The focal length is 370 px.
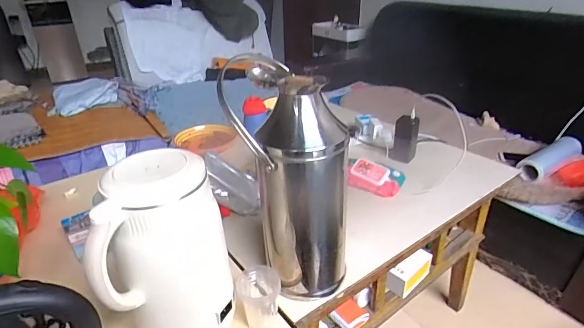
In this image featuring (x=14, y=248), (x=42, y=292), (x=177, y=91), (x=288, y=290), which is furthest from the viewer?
(x=177, y=91)

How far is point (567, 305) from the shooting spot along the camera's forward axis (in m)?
1.279

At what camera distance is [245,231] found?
0.900 m

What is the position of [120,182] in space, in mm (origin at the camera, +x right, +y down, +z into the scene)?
(-210, 23, 454)

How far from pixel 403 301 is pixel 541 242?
69.0 centimetres

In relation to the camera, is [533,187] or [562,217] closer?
[562,217]

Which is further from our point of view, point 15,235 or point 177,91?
point 177,91

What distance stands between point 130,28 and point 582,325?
2341 millimetres

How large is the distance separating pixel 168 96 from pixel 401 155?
4.174 feet

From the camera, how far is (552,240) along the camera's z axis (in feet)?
4.095

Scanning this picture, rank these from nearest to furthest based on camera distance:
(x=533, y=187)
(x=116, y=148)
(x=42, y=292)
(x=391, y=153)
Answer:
(x=42, y=292) < (x=391, y=153) < (x=533, y=187) < (x=116, y=148)

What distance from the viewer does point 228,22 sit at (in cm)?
225.4

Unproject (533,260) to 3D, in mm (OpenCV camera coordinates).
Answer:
(854, 341, 1318)

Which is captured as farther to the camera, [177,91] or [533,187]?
[177,91]

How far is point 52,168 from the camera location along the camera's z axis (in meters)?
1.377

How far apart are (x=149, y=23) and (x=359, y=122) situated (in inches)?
54.67

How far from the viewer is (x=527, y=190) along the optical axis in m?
1.333

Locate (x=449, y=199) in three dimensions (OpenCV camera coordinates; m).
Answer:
(0.377, 0.086, 0.892)

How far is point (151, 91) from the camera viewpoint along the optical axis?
1.986 meters

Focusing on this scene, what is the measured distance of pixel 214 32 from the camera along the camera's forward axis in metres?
2.233

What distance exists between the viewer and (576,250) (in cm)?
119.8

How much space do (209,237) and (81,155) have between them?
3.755 ft

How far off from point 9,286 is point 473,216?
3.553ft
